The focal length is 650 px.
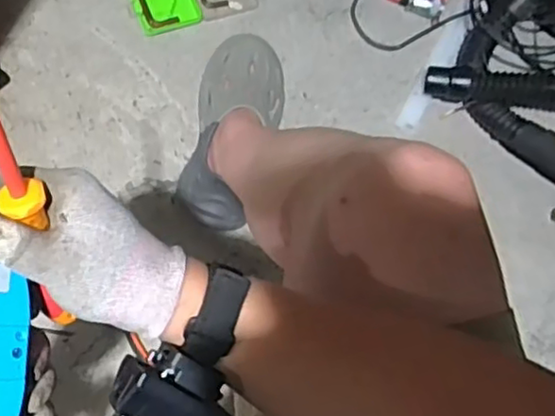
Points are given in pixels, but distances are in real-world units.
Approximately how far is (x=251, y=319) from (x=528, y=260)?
805 millimetres

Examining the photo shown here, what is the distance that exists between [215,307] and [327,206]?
0.511ft

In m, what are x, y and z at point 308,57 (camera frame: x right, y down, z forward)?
(0.038, -0.239, 1.070)

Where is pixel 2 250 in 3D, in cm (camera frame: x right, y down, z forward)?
(-14.1, 2.3, 31.2)

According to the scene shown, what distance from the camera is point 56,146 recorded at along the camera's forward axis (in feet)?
3.019

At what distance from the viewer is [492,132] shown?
108.6cm

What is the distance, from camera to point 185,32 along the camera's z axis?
102.1cm

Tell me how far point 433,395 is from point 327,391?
0.056 meters

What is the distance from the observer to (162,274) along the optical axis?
361mm

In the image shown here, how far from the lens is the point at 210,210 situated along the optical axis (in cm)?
89.6

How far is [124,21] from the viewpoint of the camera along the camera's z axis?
1.001 m

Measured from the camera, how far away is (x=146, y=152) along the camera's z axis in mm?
954

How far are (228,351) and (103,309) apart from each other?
76 mm

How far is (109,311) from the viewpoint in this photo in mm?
348

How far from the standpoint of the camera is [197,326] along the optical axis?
36.3cm

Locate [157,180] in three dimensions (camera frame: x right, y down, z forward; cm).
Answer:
(-18.0, -4.0, 94.7)

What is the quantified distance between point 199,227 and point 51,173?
0.597m
